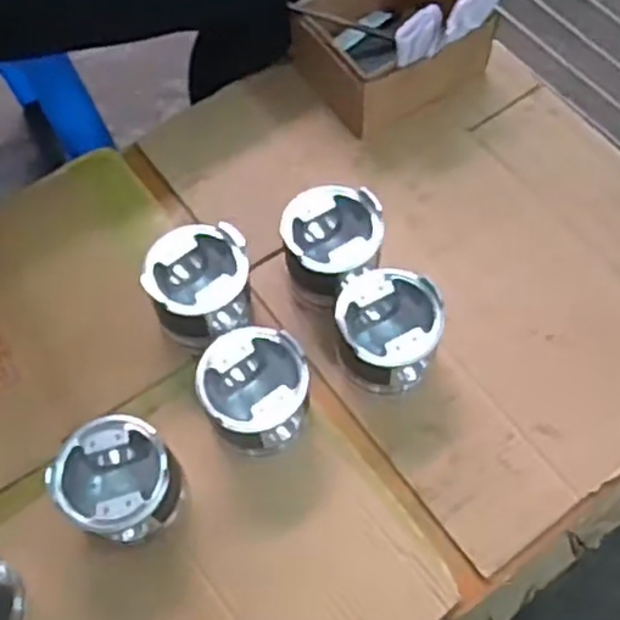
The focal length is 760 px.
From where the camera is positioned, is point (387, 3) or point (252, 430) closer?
point (252, 430)

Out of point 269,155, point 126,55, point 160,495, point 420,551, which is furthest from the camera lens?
point 126,55

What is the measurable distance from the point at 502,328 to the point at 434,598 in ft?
0.921

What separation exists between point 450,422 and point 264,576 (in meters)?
0.232

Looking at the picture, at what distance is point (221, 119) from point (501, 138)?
33.3 centimetres

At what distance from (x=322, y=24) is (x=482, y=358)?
1.438 feet

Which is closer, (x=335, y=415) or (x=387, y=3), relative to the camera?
(x=335, y=415)

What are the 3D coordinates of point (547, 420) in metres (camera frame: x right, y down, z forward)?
(0.237, 0.111, 0.751)

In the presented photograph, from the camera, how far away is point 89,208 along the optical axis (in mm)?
879

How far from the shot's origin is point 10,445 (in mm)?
802

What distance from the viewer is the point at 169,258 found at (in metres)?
0.747

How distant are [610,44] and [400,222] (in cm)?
30.9

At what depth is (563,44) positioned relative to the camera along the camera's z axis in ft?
2.986

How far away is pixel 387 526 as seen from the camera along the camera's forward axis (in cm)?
71.4

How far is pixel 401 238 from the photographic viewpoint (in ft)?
2.800

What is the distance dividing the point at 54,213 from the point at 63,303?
0.116m

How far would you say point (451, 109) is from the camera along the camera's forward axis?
925 mm

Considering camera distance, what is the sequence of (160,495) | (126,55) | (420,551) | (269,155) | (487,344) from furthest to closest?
1. (126,55)
2. (269,155)
3. (487,344)
4. (420,551)
5. (160,495)

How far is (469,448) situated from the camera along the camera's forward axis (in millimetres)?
742

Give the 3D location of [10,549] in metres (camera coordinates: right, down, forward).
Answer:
(-0.277, 0.222, 0.707)

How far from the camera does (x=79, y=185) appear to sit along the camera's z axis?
0.889m

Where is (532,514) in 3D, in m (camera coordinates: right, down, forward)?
(0.211, 0.194, 0.711)

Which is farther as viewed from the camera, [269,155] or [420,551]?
[269,155]
